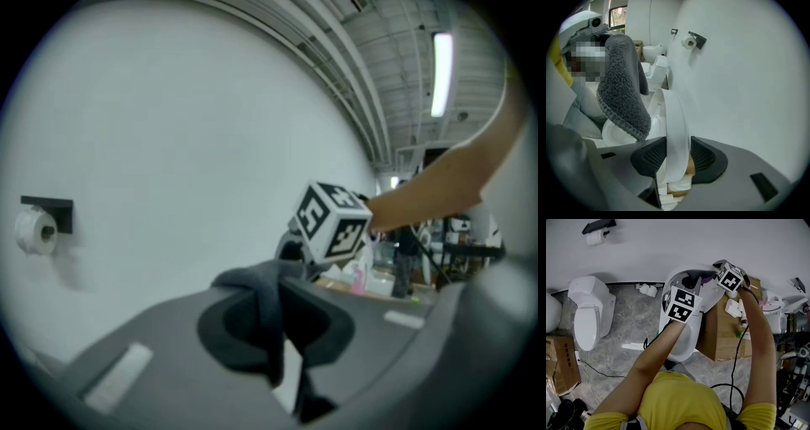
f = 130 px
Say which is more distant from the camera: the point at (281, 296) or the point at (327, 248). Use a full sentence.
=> In this photo, of the point at (281, 296) and the point at (327, 248), the more distant one is the point at (327, 248).
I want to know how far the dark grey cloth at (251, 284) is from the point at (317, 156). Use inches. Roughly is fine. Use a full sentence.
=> distance from the dark grey cloth at (251, 284) to the point at (317, 156) is roughly 36 inches
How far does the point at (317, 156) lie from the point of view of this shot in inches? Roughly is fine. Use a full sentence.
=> The point at (317, 156) lies at roughly 32 inches from the camera.
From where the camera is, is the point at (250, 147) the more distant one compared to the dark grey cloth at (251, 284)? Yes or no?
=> Yes.
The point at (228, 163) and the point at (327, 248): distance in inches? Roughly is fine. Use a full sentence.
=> Measured point to point, the point at (228, 163) and the point at (327, 248) are 17 inches apart.
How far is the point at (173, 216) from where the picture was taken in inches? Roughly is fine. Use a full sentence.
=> In camera coordinates, the point at (173, 216) has a depth of 13 inches.
